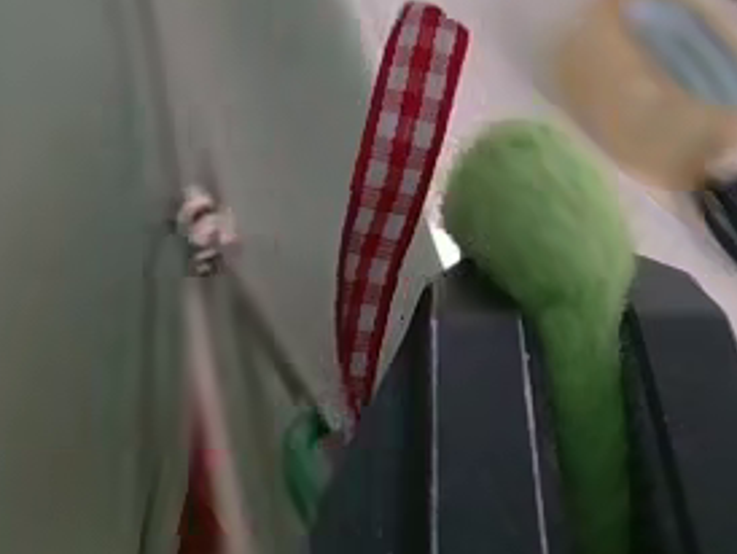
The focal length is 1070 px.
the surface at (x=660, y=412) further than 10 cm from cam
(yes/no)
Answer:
No
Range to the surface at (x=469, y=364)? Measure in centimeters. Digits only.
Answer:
7.0
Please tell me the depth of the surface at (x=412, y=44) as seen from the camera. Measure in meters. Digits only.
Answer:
0.099
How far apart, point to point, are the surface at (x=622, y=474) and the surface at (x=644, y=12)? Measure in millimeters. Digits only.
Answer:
421
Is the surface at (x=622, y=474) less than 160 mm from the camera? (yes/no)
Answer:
Yes
